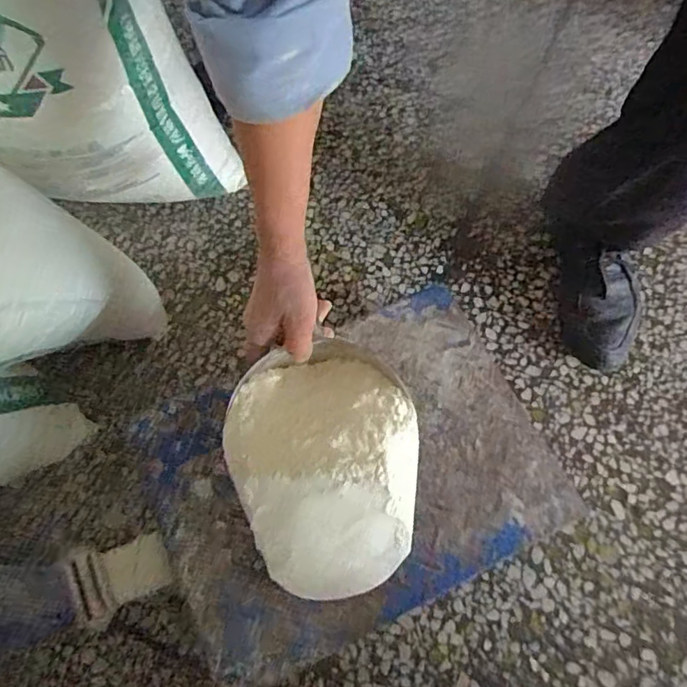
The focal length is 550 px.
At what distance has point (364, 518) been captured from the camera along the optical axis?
0.465 meters

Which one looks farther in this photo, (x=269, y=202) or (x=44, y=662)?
(x=44, y=662)

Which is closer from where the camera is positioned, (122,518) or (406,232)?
(122,518)

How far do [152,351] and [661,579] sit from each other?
26.03 inches

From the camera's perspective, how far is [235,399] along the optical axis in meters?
0.506

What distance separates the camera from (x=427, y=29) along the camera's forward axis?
0.960 meters

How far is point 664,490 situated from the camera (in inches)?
26.00

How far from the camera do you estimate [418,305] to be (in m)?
0.641

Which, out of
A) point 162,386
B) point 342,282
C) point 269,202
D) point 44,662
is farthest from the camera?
point 342,282

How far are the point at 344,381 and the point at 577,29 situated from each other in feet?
2.738

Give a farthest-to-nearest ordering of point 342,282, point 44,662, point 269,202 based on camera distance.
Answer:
point 342,282 > point 44,662 > point 269,202

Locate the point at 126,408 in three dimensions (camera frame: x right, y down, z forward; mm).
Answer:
(-272, 81, 677)

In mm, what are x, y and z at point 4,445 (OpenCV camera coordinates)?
(-368, 111, 583)

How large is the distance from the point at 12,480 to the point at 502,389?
1.857ft

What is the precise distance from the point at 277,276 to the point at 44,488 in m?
0.395

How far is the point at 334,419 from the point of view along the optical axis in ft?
1.612

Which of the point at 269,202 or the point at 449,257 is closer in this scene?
the point at 269,202

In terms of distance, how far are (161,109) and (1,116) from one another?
16.8cm

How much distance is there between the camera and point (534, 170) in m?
0.858

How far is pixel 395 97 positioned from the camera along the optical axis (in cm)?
90.1

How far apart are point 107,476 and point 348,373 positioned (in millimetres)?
324

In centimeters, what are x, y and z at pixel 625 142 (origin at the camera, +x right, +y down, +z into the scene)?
(28.6, -20.4, 56.8)

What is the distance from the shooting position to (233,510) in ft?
1.768
